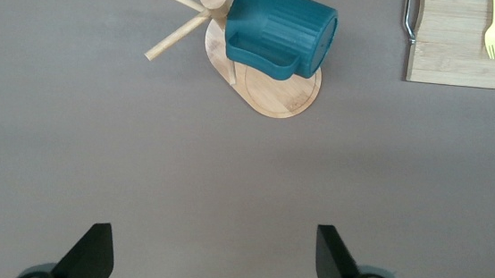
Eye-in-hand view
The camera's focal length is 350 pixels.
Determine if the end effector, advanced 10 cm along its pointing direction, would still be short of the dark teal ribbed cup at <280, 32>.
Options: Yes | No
Yes
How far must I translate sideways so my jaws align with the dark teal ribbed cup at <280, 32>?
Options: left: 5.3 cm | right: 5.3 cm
right: 5.3 cm
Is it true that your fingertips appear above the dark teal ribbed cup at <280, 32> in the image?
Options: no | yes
no
